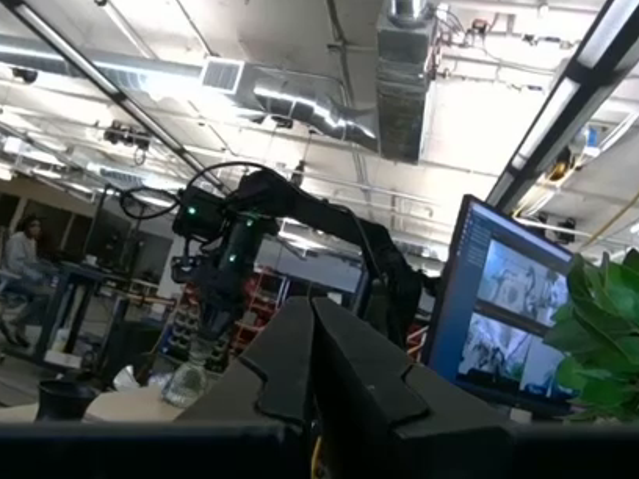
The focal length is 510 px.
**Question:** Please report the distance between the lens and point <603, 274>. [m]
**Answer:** 0.325 meters.

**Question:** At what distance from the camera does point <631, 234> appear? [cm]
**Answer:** 445.0 centimeters.

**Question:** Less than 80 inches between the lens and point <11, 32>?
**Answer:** No.

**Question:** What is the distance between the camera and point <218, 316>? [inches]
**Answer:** 27.0 inches.

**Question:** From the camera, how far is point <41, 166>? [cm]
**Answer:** 496.2 centimeters.

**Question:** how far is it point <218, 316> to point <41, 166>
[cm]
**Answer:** 515.7 centimeters.

